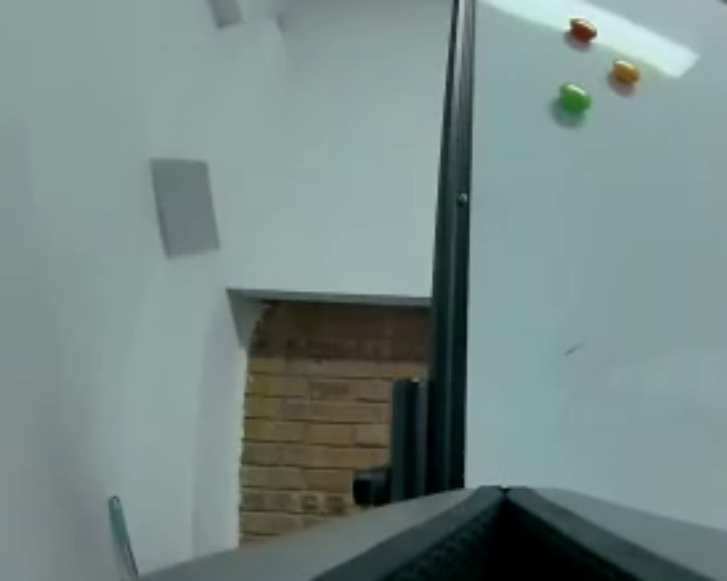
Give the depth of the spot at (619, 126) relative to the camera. Approx. 26.4 cm
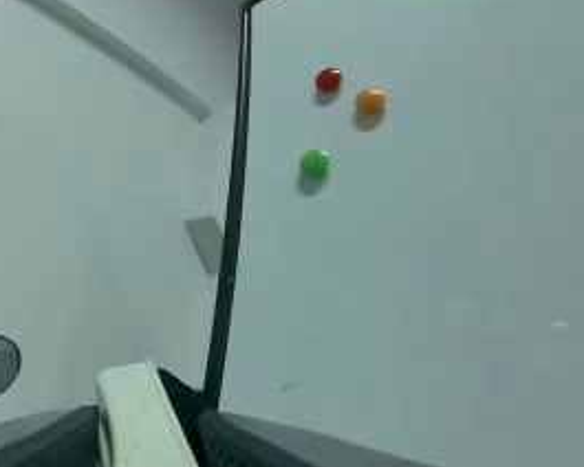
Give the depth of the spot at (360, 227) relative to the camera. Approx. 29.4 cm
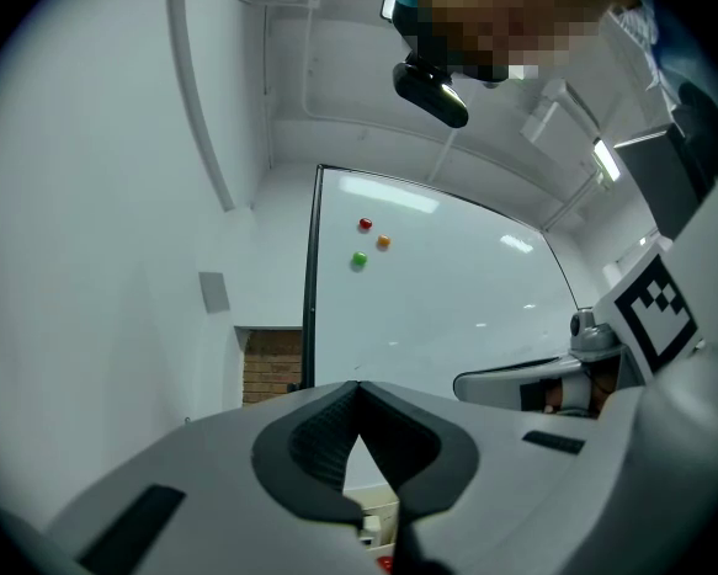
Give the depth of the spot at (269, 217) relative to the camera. Approx. 126.3 cm
